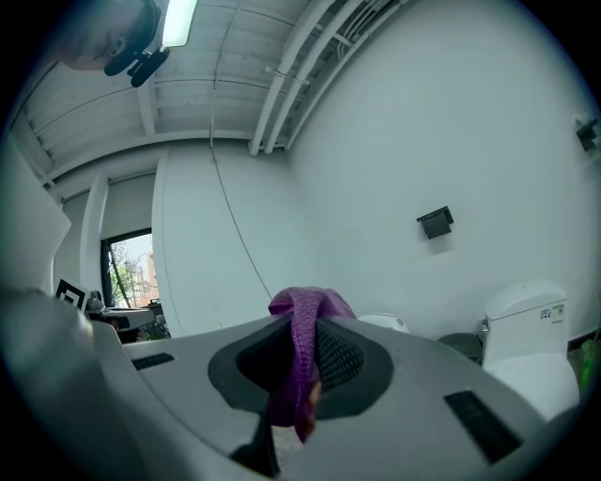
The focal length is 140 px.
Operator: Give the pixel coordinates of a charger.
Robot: not in frame
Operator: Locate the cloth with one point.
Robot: (302,349)
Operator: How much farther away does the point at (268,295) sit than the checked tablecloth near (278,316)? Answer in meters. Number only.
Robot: not found
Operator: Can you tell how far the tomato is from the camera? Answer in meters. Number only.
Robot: not in frame
